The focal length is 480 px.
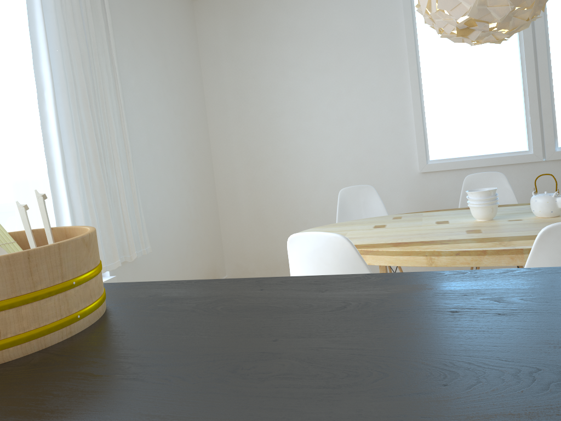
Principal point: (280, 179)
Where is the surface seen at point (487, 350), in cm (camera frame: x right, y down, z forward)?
(22, 18, 50)

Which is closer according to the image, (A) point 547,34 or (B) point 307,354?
(B) point 307,354

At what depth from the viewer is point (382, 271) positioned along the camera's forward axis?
254 cm

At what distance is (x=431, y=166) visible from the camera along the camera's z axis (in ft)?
13.1

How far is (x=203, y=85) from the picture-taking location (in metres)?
4.59

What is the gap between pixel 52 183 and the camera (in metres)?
2.61

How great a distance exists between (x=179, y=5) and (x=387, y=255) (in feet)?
10.5

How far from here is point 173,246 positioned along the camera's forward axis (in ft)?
12.5

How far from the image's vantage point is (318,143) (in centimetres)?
432

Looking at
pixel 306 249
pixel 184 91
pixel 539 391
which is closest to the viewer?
pixel 539 391

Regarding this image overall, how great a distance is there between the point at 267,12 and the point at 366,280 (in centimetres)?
392

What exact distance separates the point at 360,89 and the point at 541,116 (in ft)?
4.69

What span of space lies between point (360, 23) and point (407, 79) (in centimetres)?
63

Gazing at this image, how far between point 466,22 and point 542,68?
1.96 m

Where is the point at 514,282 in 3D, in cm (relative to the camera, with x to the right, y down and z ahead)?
(35, 15, 72)

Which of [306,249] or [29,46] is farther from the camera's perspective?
[29,46]

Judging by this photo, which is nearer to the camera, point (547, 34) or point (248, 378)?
point (248, 378)

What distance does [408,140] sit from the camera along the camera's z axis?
409cm

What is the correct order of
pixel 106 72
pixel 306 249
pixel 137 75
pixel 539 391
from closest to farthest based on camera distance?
pixel 539 391
pixel 306 249
pixel 106 72
pixel 137 75

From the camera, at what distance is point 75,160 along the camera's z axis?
2698 mm

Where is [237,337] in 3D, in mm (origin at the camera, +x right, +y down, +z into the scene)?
(-55, 202, 622)

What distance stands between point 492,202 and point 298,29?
8.27ft

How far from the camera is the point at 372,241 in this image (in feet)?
7.44
